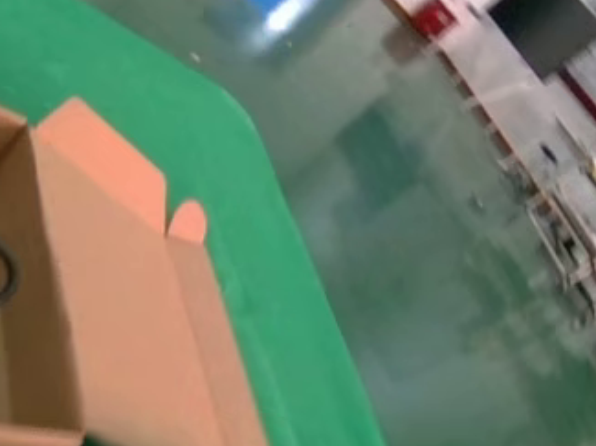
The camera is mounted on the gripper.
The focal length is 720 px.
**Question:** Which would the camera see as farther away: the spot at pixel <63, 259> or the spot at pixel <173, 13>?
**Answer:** The spot at pixel <173, 13>

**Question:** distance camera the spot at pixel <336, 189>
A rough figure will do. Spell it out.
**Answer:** Three hundred thirty-two centimetres

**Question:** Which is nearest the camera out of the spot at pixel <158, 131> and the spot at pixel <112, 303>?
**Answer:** The spot at pixel <112, 303>

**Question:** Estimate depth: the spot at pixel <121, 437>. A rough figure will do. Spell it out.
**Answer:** Thirty-eight centimetres

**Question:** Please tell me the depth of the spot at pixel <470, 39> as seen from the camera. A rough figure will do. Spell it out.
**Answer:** Six hundred thirty-two centimetres

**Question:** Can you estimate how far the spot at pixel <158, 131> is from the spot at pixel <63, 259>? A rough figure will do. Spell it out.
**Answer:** Thirty-three centimetres

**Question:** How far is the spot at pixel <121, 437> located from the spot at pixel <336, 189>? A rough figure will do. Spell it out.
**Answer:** Two hundred ninety-six centimetres

